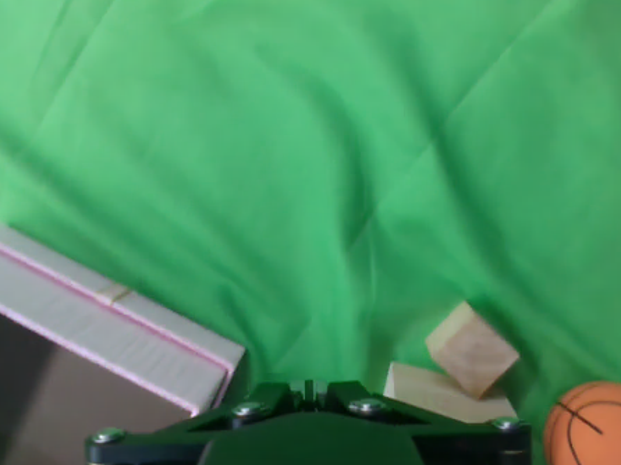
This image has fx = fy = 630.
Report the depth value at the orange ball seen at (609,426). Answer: 290 millimetres
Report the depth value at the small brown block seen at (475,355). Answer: 308 millimetres
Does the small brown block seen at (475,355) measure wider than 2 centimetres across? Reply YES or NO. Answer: YES
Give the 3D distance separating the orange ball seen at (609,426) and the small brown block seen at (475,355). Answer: 66 millimetres
